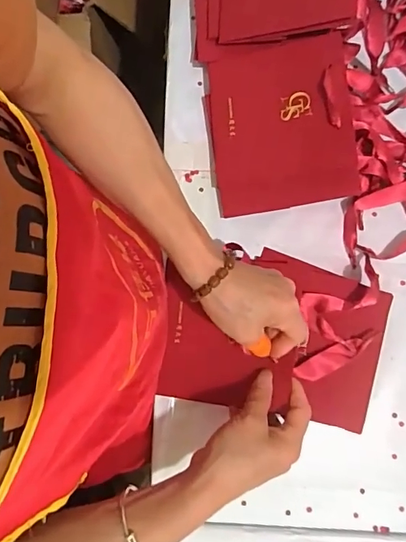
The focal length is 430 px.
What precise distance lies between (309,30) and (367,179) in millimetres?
163

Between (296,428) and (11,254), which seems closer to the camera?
(11,254)

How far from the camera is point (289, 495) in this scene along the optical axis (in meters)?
0.429

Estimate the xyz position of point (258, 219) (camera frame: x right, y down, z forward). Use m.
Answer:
(0.058, -0.054, 0.453)

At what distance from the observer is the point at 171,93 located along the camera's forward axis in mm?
481

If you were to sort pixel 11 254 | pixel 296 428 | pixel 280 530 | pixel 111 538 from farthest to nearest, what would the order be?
pixel 280 530
pixel 296 428
pixel 111 538
pixel 11 254

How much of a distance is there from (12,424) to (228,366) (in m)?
0.271

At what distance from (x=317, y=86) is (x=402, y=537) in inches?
17.29

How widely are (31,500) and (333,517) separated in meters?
0.312

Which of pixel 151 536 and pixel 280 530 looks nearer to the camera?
pixel 151 536

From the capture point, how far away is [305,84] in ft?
1.409

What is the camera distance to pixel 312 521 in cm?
42.4

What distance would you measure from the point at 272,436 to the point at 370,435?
136 mm

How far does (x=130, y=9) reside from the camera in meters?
1.057

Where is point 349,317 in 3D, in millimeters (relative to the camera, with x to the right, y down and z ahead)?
(138, 44, 414)

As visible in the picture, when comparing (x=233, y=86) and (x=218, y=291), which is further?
(x=233, y=86)

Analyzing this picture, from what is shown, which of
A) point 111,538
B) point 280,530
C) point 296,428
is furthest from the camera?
point 280,530

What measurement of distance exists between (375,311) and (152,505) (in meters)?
0.261

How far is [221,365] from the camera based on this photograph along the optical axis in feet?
1.382

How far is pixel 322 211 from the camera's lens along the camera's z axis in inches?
18.08

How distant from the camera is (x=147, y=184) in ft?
1.055

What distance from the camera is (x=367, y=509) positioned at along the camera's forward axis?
16.73 inches

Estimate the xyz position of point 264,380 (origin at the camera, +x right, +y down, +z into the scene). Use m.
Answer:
(0.055, 0.097, 0.392)
